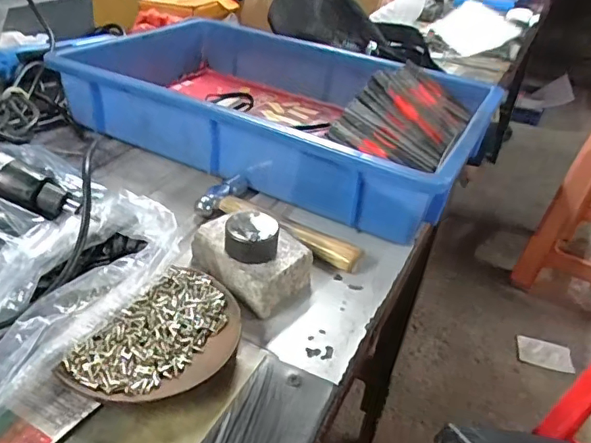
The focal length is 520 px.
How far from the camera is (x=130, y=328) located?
312 millimetres

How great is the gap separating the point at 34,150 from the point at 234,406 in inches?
11.06

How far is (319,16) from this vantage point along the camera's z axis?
81.5 cm

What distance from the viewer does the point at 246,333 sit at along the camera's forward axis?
1.143 feet

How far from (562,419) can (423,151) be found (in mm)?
423

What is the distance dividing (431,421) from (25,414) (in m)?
0.958

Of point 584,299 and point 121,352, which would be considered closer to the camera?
point 121,352

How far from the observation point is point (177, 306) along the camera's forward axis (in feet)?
1.095

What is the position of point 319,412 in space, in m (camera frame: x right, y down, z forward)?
(0.013, 0.106, 0.291)

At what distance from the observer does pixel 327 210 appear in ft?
1.565

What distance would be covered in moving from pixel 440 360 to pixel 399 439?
269 millimetres

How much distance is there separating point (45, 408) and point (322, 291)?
20.2 centimetres

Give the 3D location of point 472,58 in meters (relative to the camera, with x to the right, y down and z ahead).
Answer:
(0.346, -0.319, 1.033)

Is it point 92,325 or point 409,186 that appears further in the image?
point 409,186

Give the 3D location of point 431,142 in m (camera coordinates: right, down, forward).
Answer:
(0.131, -0.077, 0.508)

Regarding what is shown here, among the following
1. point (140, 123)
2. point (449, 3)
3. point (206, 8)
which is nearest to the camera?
point (140, 123)

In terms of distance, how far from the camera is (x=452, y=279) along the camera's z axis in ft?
4.843

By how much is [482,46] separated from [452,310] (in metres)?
0.669

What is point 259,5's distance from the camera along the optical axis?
39.12 inches

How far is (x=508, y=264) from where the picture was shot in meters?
1.632

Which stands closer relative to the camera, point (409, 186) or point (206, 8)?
point (409, 186)

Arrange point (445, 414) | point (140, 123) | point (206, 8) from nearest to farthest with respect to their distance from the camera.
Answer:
point (140, 123) < point (206, 8) < point (445, 414)

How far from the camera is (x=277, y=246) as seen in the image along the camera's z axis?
0.391 m
